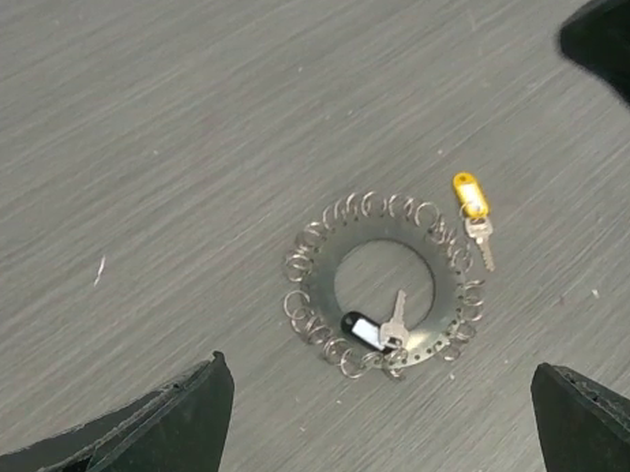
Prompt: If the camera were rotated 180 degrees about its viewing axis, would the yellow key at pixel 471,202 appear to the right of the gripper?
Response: No.

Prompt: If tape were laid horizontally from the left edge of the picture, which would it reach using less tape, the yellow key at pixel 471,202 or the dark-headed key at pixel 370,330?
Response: The dark-headed key.

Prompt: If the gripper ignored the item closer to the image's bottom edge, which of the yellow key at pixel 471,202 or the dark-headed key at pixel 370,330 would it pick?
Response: The yellow key.

